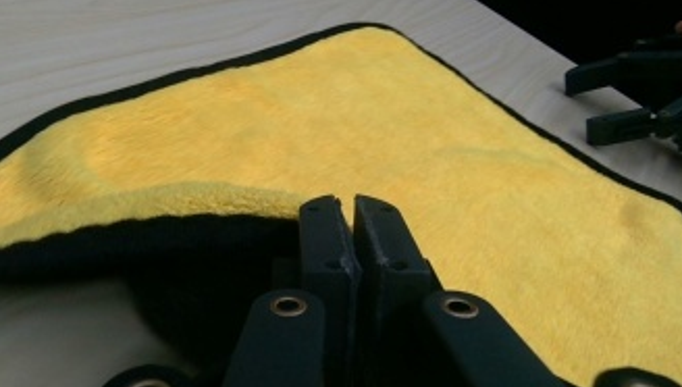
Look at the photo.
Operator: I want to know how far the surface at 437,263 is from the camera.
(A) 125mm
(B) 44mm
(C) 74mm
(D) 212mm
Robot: (D)
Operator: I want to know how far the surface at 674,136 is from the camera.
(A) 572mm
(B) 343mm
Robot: (B)
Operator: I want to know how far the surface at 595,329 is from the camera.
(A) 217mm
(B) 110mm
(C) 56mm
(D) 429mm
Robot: (A)
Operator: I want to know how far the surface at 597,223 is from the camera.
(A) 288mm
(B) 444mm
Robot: (A)
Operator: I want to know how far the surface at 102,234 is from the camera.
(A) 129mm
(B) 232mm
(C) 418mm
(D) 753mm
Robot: (A)
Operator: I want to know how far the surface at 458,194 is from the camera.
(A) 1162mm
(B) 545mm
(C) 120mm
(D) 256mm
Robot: (D)
